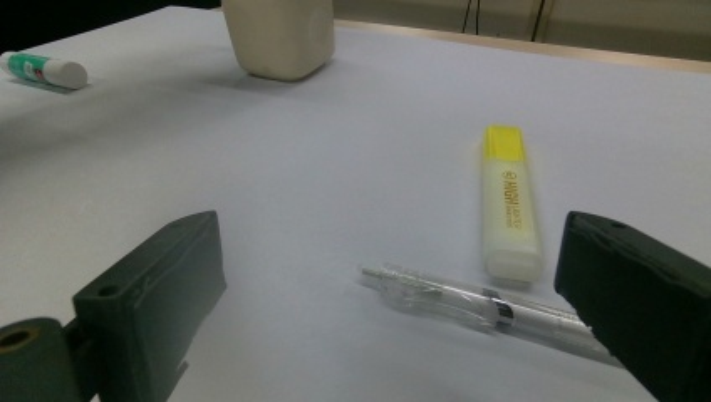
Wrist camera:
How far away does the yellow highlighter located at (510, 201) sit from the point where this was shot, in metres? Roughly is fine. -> 0.18
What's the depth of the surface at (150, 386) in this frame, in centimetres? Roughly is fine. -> 6
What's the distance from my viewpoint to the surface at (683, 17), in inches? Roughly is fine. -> 44
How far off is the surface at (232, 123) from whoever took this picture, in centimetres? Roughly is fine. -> 29
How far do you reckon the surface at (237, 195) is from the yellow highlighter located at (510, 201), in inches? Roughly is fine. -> 6
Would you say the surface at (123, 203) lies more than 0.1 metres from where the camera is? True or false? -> true
